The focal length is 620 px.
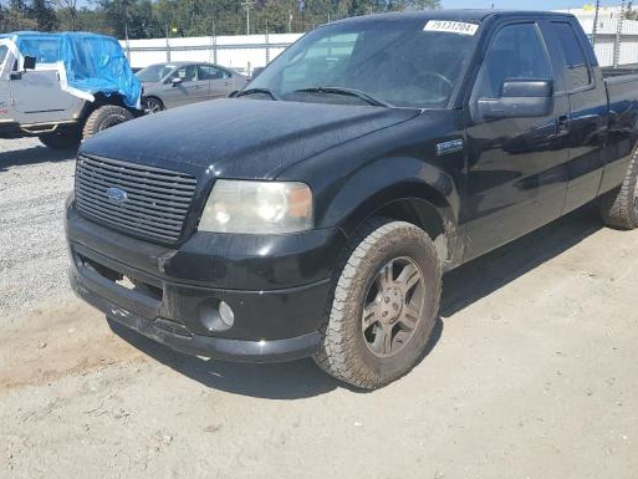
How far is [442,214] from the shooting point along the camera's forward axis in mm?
3334

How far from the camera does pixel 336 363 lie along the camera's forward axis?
9.57 feet

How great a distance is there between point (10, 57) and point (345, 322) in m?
8.99

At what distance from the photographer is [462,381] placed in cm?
326

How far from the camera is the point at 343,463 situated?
8.75ft

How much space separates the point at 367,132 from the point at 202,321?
1.18 meters

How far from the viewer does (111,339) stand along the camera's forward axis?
3.81 m

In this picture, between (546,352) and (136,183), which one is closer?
(136,183)

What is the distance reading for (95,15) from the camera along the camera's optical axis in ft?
231

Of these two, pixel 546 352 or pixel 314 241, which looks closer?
pixel 314 241

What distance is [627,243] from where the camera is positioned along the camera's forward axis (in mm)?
5373

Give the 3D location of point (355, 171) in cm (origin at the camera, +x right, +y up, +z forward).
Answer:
(17, 31, 282)

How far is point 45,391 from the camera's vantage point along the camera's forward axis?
10.7 feet

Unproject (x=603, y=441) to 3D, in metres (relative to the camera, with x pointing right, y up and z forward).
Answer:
(1.26, -0.89, 2.73)

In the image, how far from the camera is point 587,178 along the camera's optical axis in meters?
4.53

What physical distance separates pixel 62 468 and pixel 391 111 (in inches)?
89.4

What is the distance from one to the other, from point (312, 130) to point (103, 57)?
911 cm

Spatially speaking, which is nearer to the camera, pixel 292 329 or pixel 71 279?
pixel 292 329

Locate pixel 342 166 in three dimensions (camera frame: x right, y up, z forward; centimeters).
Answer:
(11, 33, 278)

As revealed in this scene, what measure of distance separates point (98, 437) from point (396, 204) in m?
1.79

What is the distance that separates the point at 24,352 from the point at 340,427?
6.40 feet
